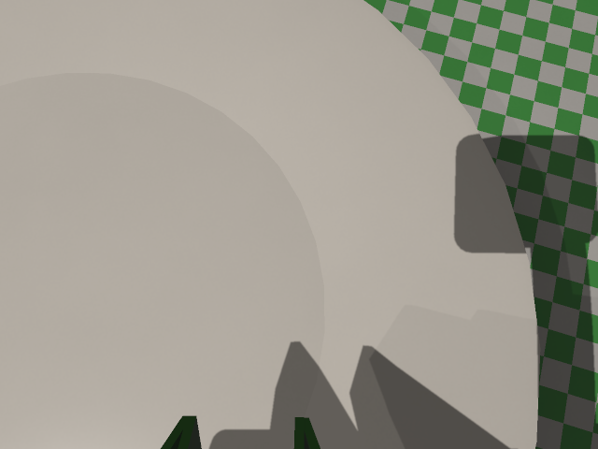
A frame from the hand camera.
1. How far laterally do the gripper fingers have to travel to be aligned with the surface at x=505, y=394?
Right: 2.4 in.
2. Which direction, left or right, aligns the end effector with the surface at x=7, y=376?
Left.
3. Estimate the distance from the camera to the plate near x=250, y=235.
Approximately 6.0 in.
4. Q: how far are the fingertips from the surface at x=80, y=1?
Approximately 5.7 in.
